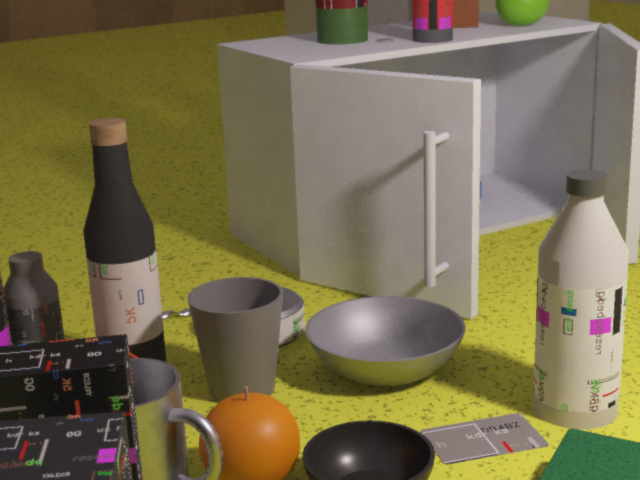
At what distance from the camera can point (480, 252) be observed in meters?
1.191

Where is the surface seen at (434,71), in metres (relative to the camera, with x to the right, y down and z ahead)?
(0.155, -0.227, 1.380)

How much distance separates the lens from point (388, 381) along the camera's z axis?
0.856 metres

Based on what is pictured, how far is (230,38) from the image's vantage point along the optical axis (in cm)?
297.5

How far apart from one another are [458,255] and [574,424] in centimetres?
23.9

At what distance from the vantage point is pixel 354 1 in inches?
45.68

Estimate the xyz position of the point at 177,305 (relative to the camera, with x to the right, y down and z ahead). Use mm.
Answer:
(-150, 69, 1074)

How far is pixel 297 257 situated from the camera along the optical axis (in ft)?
3.730

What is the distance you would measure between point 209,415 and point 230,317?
0.113 meters

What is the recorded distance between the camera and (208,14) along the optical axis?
11.286 feet

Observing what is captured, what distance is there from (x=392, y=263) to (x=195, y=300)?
0.822ft

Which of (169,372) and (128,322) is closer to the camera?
(169,372)

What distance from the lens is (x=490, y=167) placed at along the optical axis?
4.841ft

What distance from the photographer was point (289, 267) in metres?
1.160

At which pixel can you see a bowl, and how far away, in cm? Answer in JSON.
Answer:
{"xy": [385, 338], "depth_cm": 95.3}

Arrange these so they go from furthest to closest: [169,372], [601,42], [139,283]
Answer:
[601,42] > [139,283] > [169,372]

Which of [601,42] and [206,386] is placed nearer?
[206,386]

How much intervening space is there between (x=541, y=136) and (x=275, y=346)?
660 mm
